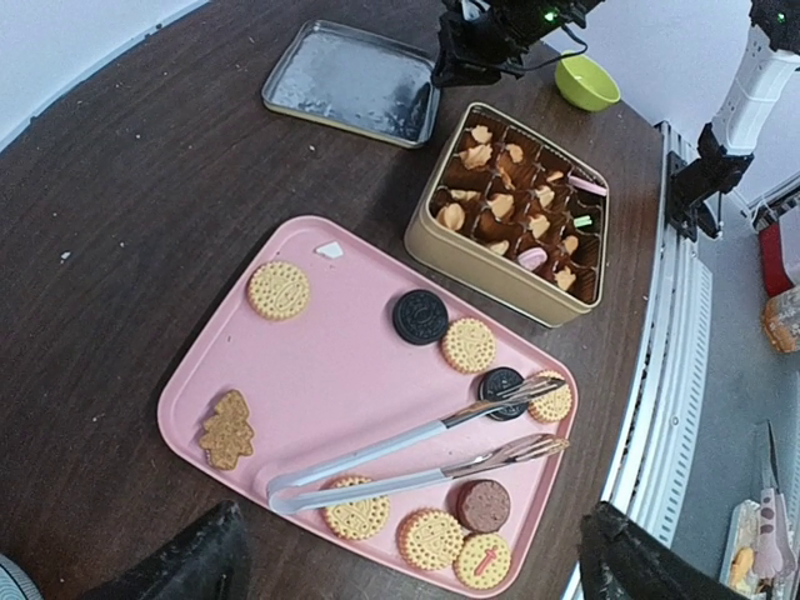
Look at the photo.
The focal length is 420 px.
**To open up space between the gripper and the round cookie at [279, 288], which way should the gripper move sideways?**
right

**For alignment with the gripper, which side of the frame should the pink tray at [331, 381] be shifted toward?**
right

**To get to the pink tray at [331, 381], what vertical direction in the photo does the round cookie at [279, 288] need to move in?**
down

